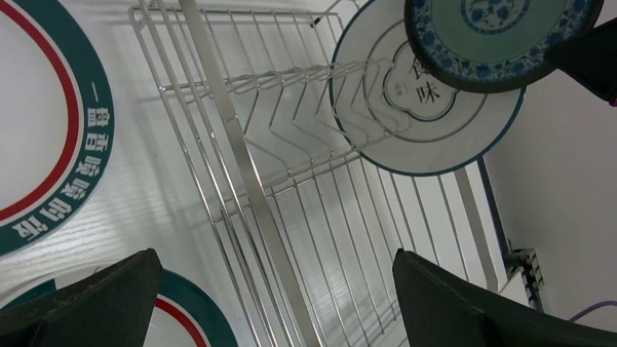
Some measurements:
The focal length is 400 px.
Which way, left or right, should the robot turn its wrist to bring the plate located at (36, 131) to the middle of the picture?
left
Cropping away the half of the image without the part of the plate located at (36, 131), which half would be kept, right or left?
left
